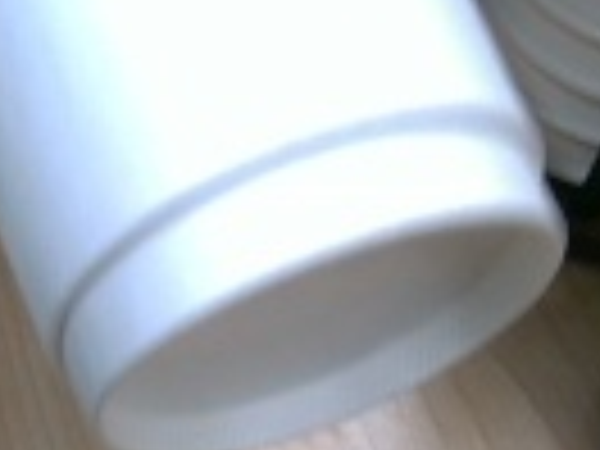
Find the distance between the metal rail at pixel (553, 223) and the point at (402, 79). No metal rail in view, so I can't say.
The point at (56, 106) — depth? I'd estimate 10.6 centimeters.
For this image, determine the depth of the cup at pixel (247, 125). 10.0 centimeters or so.
Between the point at (143, 315) and the point at (206, 261), how far is it? Just about 0.9 centimeters.
